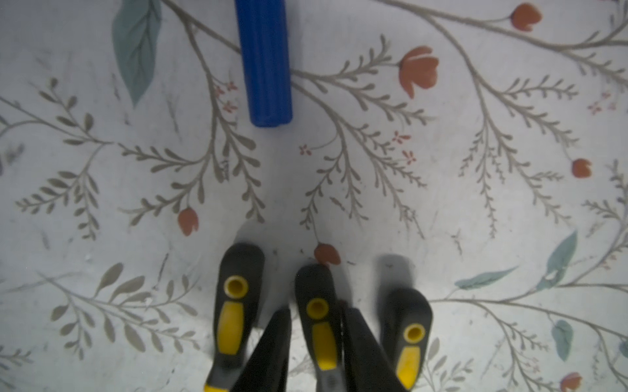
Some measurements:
* **the blue marker side relative to gripper (left/right):** Left.
* **the blue marker camera distance:** 6.5 cm.
